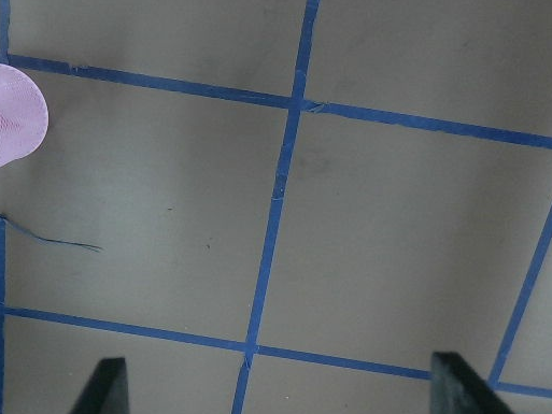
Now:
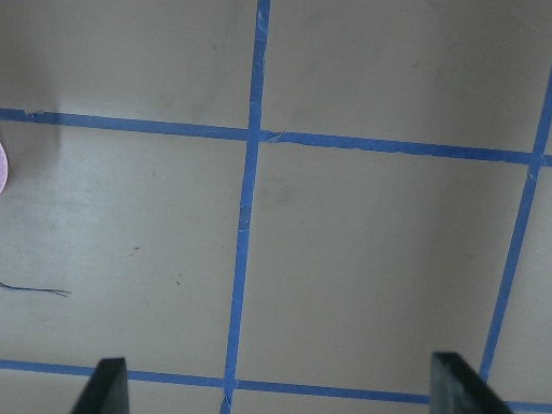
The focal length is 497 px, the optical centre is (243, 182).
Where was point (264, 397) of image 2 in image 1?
[283, 364]
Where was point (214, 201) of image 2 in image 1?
[251, 168]
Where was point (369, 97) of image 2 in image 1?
[416, 73]
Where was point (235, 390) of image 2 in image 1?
[255, 355]
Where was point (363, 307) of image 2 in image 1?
[389, 283]
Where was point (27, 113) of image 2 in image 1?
[71, 66]
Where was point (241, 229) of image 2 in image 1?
[275, 198]
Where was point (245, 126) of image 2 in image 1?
[289, 94]
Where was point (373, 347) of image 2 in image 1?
[395, 323]
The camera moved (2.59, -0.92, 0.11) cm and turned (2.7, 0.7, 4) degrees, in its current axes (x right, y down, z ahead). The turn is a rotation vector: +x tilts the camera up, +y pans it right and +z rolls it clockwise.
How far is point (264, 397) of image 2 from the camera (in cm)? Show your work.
Same point in image 1: (283, 364)
Lens distortion: small
Corrected for the turn = (283, 364) rotated by (-2.7, -0.7, -4) degrees = (291, 388)
Disparity in x = 291 - 264 = 27 px
Pixels from centre = 291 - 243 = 48 px
Depth = (focal length × move right - pixels from centre × move ahead) / disparity = (497 × 2.59 - 48 × 0.11) / 27 = (1287.23 - 5.28) / 27 = 1281.95 / 27 = 47.5 cm
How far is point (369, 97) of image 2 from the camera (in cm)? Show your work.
Same point in image 1: (416, 73)
Lens distortion: small
Corrected for the turn = (416, 73) rotated by (-2.7, -0.7, -4) degrees = (401, 86)
Disparity in x = 401 - 369 = 32 px
Pixels from centre = 401 - 243 = 158 px
Depth = (focal length × move right - pixels from centre × move ahead) / disparity = (497 × 2.59 - 158 × 0.11) / 32 = (1287.23 - 17.38) / 32 = 1269.85 / 32 = 39.7 cm
